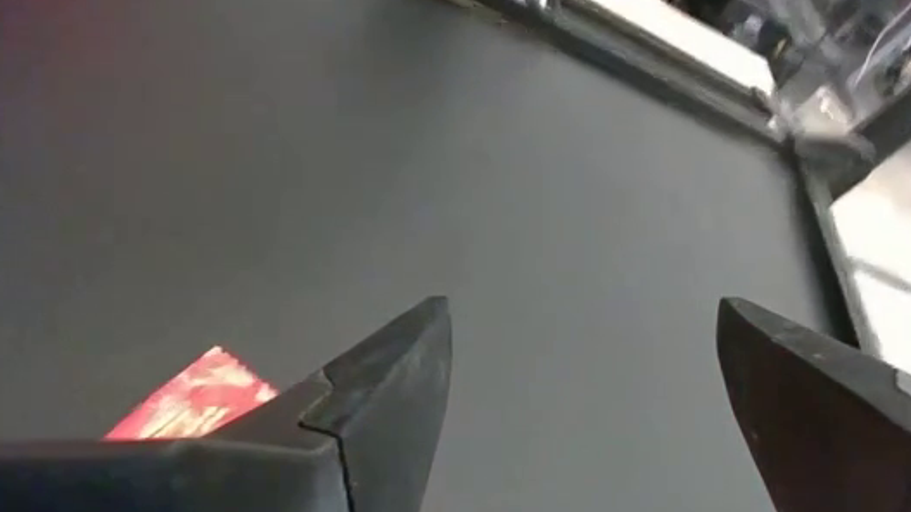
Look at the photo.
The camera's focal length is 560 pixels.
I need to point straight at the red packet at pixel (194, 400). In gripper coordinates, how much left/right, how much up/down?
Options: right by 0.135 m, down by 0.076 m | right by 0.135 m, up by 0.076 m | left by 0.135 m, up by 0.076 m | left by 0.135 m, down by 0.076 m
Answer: left by 0.135 m, down by 0.076 m
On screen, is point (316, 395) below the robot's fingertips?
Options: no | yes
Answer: yes
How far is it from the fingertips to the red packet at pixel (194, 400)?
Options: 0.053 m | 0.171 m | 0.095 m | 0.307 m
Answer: 0.171 m
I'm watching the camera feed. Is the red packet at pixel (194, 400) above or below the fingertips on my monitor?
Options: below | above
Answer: below
